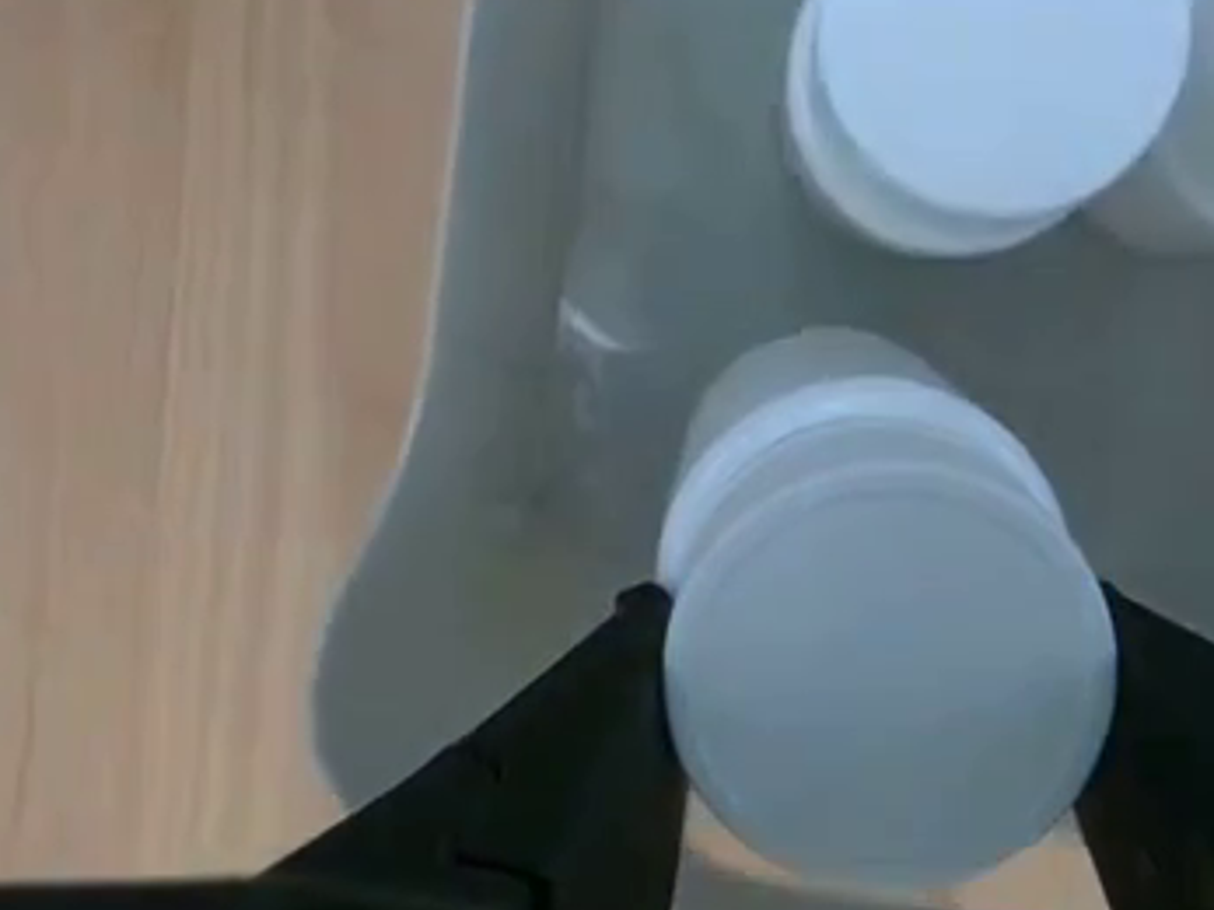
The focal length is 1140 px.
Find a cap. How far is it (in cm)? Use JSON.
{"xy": [1096, 701], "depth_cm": 8.3}
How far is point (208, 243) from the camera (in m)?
0.185
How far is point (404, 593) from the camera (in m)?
0.131
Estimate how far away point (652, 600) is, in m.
0.099
